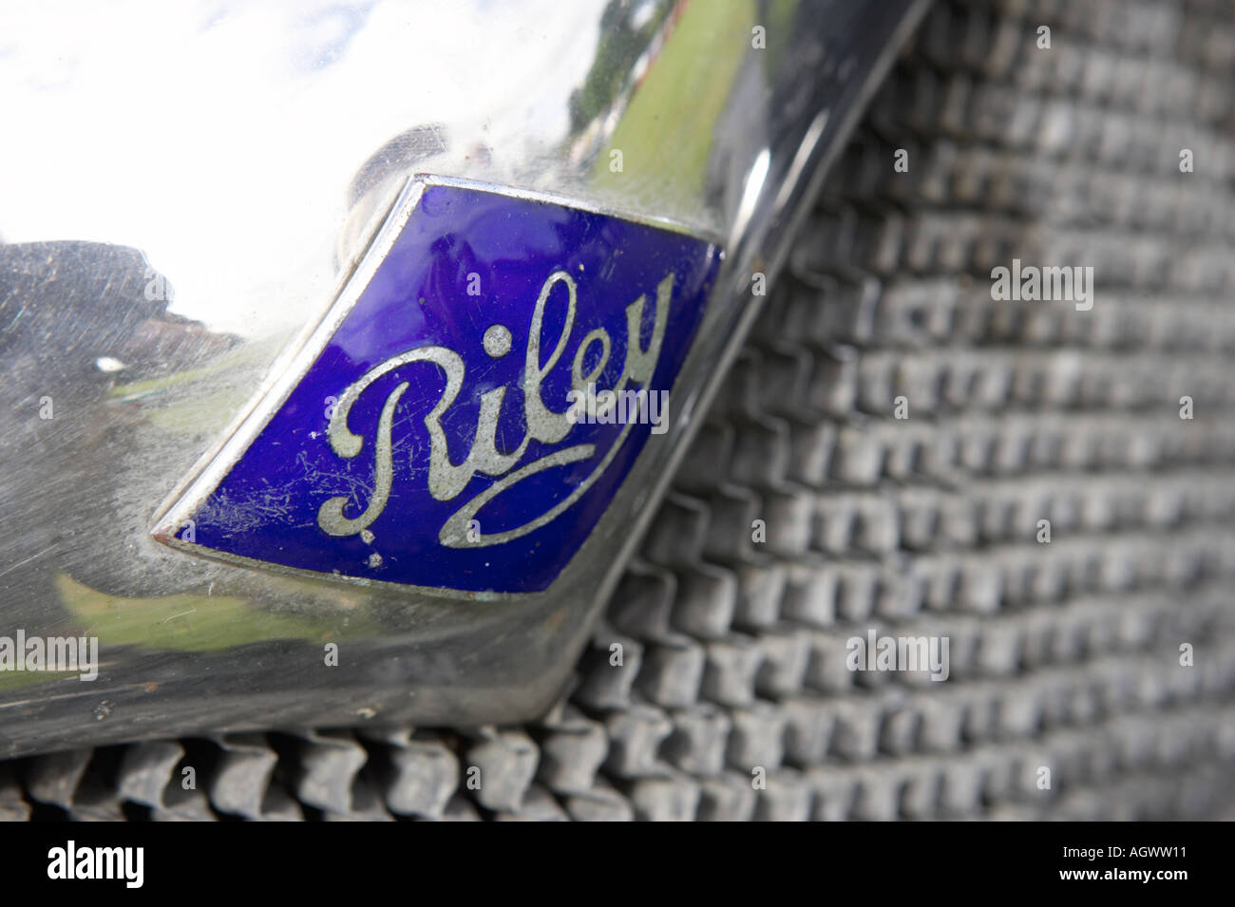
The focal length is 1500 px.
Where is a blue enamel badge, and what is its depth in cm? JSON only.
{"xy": [461, 400], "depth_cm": 14.7}
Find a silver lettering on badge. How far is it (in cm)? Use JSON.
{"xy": [488, 421], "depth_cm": 14.9}
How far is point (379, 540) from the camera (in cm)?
14.7
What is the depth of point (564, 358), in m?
0.15
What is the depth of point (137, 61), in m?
0.13
